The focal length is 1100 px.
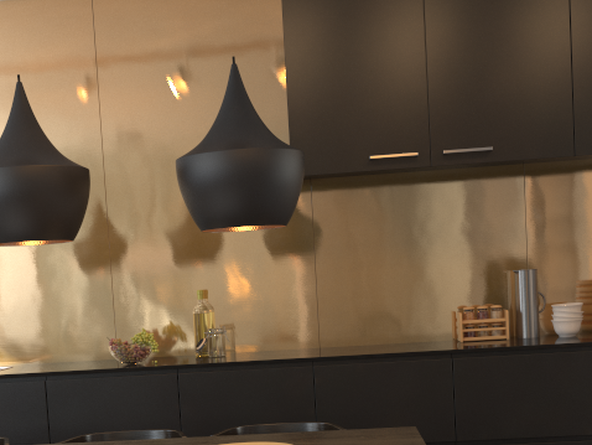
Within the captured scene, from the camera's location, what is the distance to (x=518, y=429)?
16.2 ft

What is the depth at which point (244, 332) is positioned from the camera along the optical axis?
18.7 ft

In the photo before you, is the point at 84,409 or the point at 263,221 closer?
the point at 263,221

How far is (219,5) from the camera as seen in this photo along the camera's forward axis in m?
5.81

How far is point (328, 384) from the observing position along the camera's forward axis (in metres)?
4.99

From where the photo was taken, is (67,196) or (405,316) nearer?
(67,196)

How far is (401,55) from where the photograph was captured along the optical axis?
5283mm

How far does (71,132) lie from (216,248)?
975mm

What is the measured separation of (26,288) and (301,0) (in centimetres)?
204

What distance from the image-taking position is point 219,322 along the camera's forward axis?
5.72 metres

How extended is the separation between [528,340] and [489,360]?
17.2 inches

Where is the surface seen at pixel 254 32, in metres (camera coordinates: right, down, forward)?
(-0.22, -0.95, 5.79)

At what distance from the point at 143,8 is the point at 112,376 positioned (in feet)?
6.44

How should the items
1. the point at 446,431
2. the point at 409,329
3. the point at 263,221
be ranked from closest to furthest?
the point at 263,221
the point at 446,431
the point at 409,329

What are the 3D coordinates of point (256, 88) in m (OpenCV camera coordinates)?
(-0.20, -0.68, 5.78)

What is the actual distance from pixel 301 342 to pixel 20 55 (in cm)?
210

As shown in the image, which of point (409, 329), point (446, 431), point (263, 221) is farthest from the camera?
point (409, 329)

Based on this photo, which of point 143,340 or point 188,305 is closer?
point 143,340

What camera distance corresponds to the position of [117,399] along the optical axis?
197 inches

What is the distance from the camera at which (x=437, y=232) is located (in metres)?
5.71

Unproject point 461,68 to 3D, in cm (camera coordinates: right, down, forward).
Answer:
(76, -69, 527)

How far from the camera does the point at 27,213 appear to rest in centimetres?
339

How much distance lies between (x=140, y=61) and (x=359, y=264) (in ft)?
5.07
